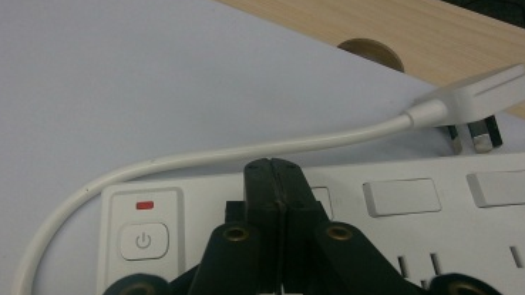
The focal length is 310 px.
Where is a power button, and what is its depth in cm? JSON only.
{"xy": [144, 237], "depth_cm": 11.6}
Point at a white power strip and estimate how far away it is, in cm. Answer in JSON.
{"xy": [447, 213], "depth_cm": 12.1}
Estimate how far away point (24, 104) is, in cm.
16.9
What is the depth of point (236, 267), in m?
0.061
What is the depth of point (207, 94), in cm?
17.1
